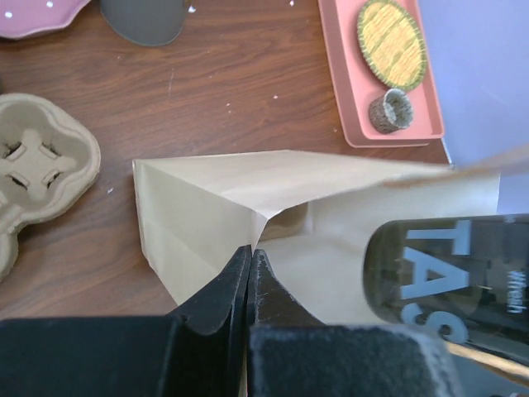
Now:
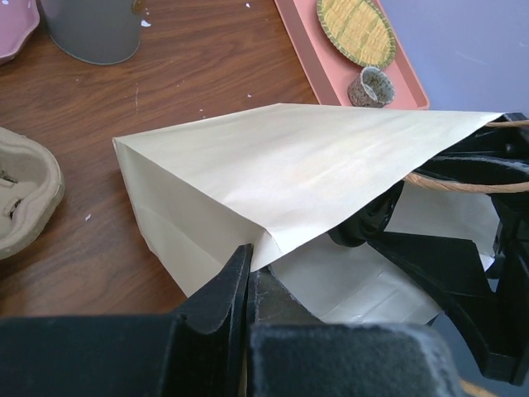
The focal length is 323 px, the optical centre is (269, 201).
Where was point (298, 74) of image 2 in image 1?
[326, 82]
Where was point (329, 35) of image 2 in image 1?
[363, 50]
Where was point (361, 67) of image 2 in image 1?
[387, 87]
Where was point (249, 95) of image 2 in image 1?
[275, 96]
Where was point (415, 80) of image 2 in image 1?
[436, 107]
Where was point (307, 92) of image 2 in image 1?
[331, 101]
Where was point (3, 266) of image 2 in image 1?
[32, 223]
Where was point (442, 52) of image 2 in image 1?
[469, 83]
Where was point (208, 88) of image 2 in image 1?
[238, 83]
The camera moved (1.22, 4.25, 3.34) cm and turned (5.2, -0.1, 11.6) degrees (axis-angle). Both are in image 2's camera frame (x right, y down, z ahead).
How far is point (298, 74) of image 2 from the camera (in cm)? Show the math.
In image 1: (326, 82)
Lens distortion: small
With the camera's turn undone = (326, 82) rotated by (-5.2, 0.1, -11.6) degrees = (303, 105)
Disparity in y = 105 - 74 = 31 px
Pixels from centre = 105 - 201 = -96 px
Depth = (focal length * move down - pixels from centre * move ahead) / disparity = (323 * 4.25 - (-96) * 3.34) / 31 = (1372.75 - (-320.64)) / 31 = 1693.39 / 31 = 54.6 cm
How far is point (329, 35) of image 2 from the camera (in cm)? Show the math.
In image 1: (363, 50)
Lens distortion: small
With the camera's turn undone = (363, 50) rotated by (-5.2, 0.1, -11.6) degrees = (332, 69)
Disparity in y = 69 - 35 = 34 px
Pixels from centre = 69 - 201 = -132 px
Depth = (focal length * move down - pixels from centre * move ahead) / disparity = (323 * 4.25 - (-132) * 3.34) / 34 = (1372.75 - (-440.88)) / 34 = 1813.63 / 34 = 53.3 cm
